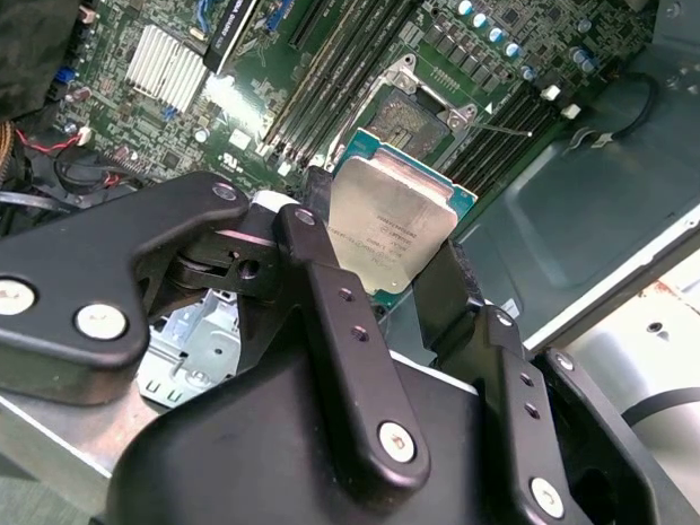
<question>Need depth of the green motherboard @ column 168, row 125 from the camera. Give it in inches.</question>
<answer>12.8</answer>
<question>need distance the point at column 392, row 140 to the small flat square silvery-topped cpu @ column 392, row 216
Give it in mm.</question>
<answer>195</answer>
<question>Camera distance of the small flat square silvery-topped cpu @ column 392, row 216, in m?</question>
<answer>0.147</answer>
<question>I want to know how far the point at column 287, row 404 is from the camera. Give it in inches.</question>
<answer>2.6</answer>
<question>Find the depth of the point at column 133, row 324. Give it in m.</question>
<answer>0.063</answer>
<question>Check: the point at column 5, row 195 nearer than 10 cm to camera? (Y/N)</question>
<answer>N.</answer>
